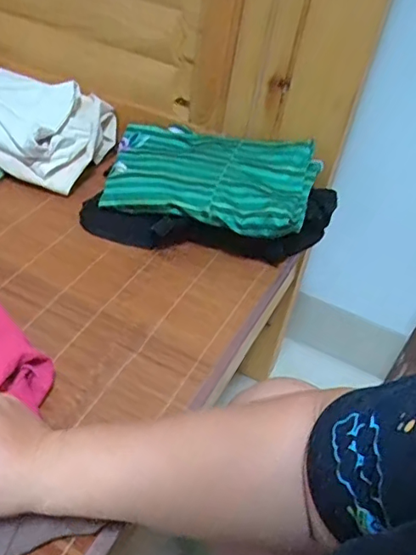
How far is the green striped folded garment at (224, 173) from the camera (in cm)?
67.8
